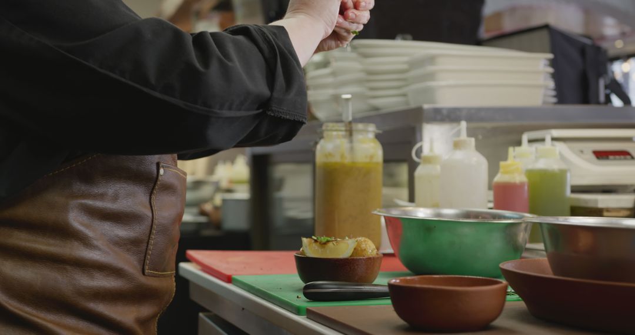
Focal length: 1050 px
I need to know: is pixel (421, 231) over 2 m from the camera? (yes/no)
No.
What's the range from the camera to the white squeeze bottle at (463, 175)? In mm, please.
1762 mm.
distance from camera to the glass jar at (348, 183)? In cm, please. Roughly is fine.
178 cm.
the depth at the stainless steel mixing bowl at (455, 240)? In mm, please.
1487 mm.
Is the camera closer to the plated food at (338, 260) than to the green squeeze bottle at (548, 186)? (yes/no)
Yes.
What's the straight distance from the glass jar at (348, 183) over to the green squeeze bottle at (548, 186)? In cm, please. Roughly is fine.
34 cm.
